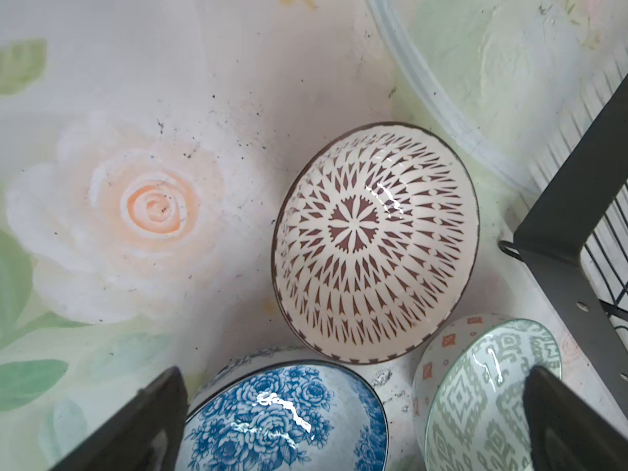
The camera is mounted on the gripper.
### how far r the fingers from the blue floral bowl @ (285, 440)
In metres, please.
0.157 m

